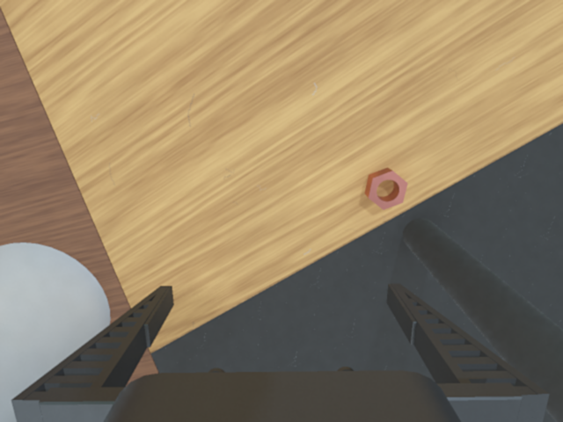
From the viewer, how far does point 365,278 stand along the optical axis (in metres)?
0.971

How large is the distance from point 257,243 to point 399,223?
78.6 cm

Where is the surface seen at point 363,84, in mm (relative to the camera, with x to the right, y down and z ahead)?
(43, -66, 180)

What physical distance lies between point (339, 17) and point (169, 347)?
42.58 inches

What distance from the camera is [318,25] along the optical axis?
0.171 meters

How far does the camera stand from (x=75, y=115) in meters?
0.185

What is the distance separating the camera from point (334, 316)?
1011mm

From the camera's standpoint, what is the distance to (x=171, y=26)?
0.172 meters

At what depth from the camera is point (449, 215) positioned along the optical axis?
0.913m

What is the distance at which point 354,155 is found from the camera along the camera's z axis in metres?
0.191

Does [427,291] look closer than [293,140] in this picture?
No

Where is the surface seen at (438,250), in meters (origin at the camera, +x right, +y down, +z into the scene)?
(0.340, 0.085, 0.747)

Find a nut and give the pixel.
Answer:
(393,195)

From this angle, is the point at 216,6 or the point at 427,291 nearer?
the point at 216,6

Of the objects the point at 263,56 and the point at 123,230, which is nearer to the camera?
the point at 263,56

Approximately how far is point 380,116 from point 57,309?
19.8 cm

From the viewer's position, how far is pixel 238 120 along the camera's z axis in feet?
0.609

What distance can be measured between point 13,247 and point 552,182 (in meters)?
1.096
